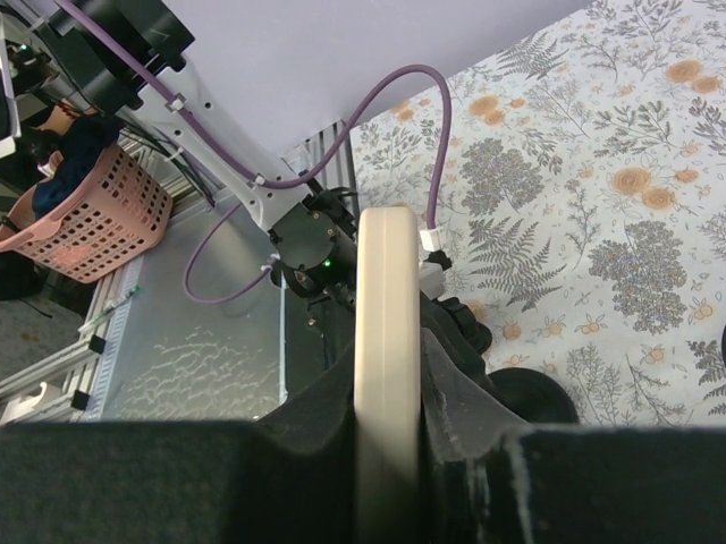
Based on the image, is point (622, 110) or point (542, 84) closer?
point (622, 110)

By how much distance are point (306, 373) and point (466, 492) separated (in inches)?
22.60

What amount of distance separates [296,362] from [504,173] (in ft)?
1.190

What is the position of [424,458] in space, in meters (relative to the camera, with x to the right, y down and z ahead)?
(0.011, 0.032, 0.082)

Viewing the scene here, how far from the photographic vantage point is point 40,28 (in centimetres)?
39.4

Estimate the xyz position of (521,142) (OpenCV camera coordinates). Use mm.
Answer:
(215, -176, 651)

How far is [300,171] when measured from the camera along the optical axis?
2.916ft

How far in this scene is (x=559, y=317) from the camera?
1.584 ft

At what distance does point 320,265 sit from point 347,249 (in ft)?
0.115

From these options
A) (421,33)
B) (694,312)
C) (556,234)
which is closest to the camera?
(694,312)

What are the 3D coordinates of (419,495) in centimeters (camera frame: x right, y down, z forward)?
(1.0, 3.8, 8.1)

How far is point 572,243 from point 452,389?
1.586ft

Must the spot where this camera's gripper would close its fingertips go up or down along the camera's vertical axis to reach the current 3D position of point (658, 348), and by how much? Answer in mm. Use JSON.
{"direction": "down", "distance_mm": 49}

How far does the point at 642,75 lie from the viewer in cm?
60.9

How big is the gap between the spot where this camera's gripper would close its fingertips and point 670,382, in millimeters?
364

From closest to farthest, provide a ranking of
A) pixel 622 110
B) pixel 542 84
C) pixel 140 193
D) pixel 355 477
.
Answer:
pixel 355 477
pixel 622 110
pixel 542 84
pixel 140 193

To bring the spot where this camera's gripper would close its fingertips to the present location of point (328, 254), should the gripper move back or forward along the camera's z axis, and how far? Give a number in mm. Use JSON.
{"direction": "forward", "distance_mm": 278}

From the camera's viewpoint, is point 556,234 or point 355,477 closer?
point 355,477

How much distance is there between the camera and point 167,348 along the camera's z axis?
2.574 ft

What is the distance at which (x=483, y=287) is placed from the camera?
1.809 ft

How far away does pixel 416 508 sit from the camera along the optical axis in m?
0.081

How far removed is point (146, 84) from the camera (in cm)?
38.6

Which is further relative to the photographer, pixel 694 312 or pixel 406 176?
pixel 406 176

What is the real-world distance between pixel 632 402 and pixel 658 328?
0.249 ft

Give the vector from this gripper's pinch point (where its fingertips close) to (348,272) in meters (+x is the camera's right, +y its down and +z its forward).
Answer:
(-0.022, -0.019, 0.312)

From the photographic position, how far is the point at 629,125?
57.4 centimetres

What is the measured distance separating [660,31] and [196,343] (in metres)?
0.794
